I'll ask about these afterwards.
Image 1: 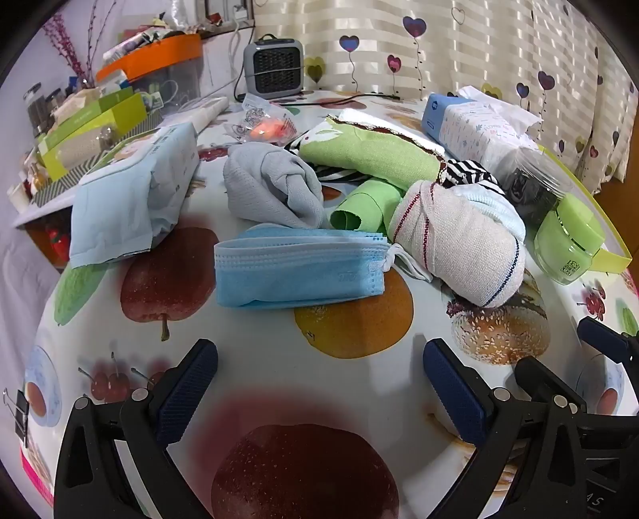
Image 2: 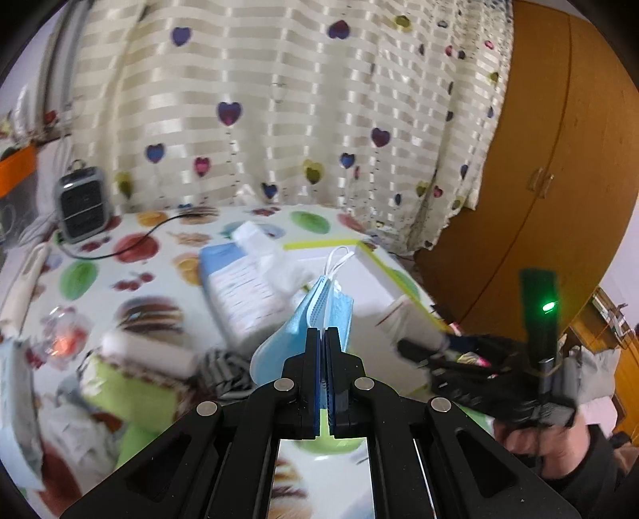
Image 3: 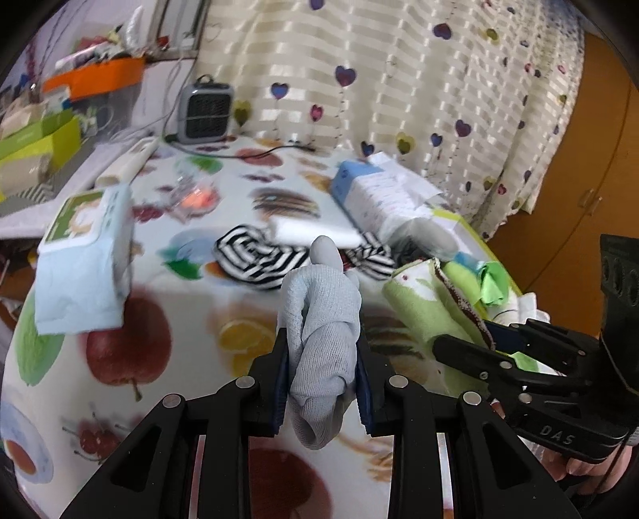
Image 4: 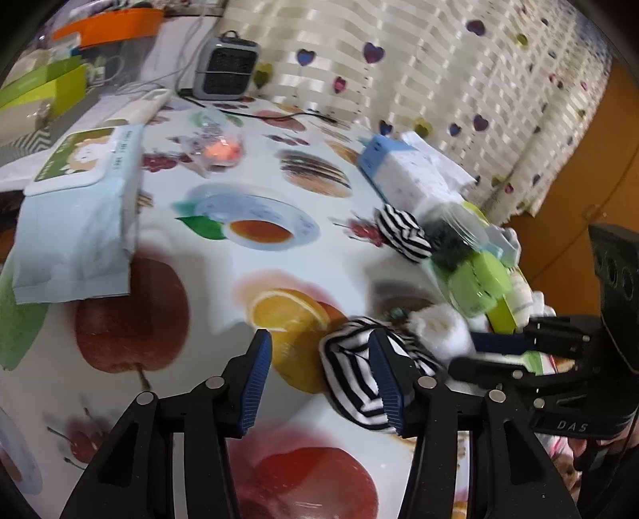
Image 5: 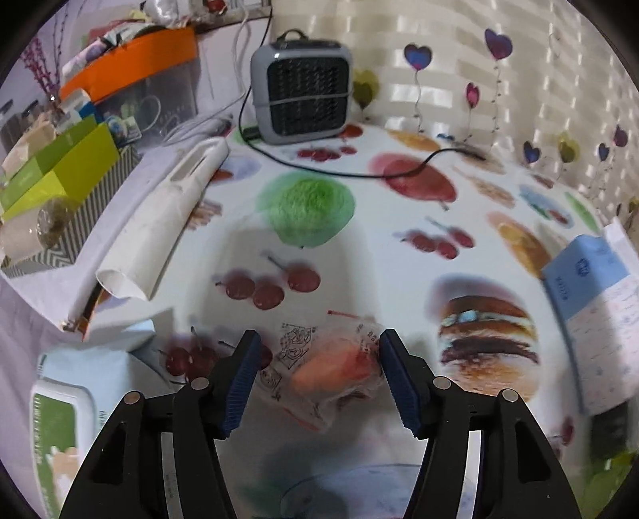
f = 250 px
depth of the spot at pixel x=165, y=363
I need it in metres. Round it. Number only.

0.12

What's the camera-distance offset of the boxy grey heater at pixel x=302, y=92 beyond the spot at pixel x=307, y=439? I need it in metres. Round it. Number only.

0.11

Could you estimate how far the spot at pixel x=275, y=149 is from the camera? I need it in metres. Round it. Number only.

0.27

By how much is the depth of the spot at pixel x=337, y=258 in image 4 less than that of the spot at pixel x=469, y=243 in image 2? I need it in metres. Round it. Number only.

0.70

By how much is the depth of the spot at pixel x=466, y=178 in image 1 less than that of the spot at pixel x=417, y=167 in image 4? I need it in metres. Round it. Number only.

0.10

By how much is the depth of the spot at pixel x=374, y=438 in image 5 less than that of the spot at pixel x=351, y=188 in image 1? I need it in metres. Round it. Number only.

0.09

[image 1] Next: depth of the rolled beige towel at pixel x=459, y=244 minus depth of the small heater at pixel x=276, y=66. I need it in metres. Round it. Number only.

-0.24

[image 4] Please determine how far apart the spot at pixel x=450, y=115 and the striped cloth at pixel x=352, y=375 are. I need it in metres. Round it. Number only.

0.79

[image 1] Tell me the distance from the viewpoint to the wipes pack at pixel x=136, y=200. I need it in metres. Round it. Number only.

0.12

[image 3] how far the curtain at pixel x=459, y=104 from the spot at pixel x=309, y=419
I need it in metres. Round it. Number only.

0.93

